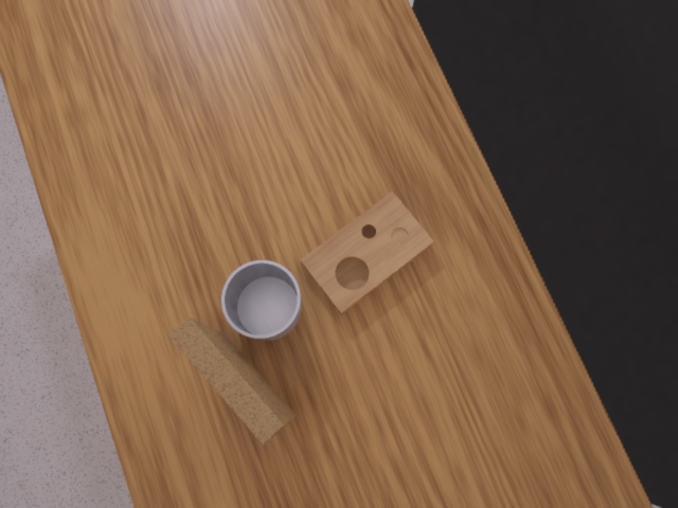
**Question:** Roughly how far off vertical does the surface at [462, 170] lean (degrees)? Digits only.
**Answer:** 90

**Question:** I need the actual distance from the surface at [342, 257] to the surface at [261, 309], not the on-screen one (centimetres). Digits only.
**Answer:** 12.2

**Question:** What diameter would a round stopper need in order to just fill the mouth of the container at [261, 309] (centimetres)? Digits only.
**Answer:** 8.3

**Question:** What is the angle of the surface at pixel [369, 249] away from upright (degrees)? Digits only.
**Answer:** 90

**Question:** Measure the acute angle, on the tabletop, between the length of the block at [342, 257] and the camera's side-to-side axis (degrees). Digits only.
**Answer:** 38

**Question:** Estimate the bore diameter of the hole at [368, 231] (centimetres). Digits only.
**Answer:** 1.8

